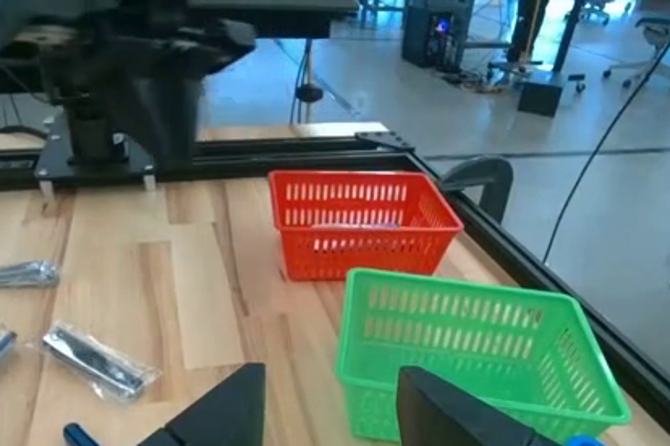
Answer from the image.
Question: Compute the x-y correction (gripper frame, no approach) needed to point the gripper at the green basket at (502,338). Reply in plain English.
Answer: Move 13.7 cm right and 10.5 cm down.

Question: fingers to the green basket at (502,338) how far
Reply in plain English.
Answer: The gap is 29.6 cm.

